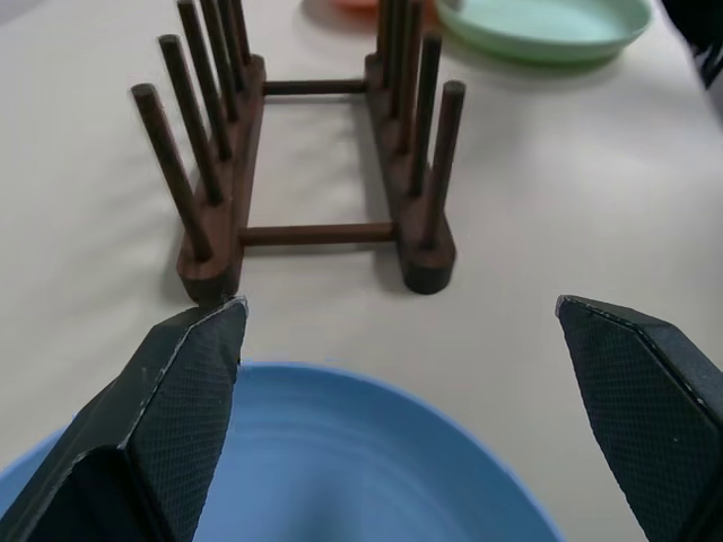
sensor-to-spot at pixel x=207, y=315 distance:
3.3 inches.
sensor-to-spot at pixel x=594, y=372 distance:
3.4 inches.
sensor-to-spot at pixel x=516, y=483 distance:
5.3 inches.
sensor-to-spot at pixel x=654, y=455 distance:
2.7 inches.
